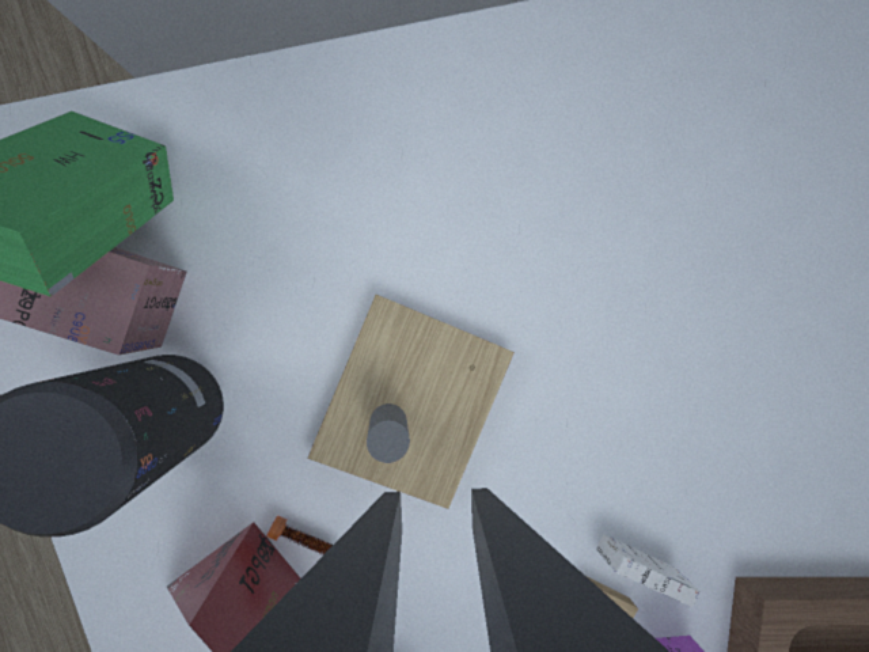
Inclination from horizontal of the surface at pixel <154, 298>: 90 degrees
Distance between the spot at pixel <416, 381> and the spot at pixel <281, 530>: 0.144m
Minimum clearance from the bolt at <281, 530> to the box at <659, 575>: 0.211m
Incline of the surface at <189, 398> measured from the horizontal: 90 degrees
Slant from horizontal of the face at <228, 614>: 90 degrees
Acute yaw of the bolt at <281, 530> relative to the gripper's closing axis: 30 degrees
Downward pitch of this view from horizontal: 83 degrees
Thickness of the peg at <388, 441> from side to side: 0.027m
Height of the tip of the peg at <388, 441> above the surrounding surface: 0.044m
